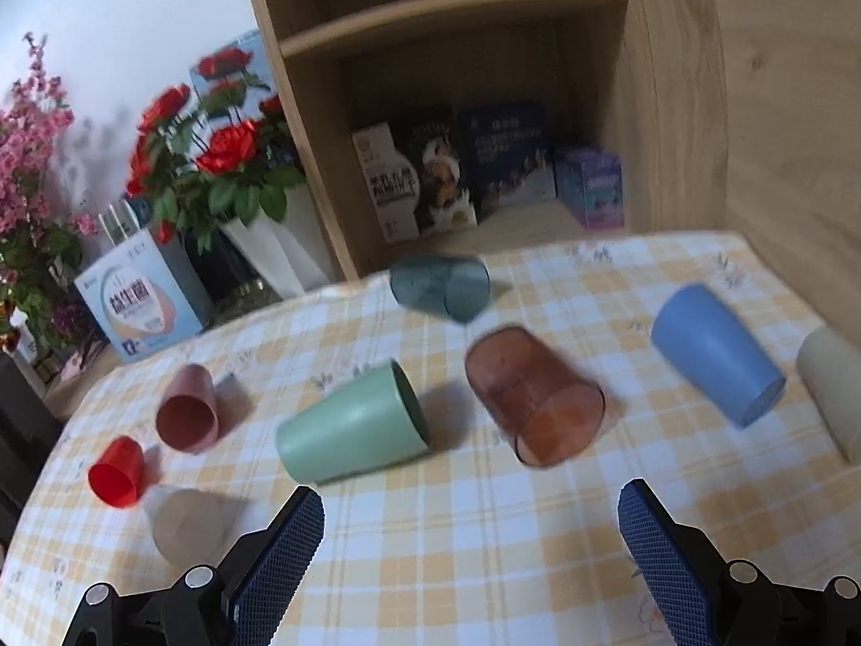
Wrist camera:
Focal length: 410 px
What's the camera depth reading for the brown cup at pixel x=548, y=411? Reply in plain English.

Roughly 26.1 centimetres from the viewpoint.

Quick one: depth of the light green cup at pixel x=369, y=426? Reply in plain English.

27.3 centimetres from the camera.

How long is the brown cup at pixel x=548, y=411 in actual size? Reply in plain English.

I'd guess 10.7 centimetres.

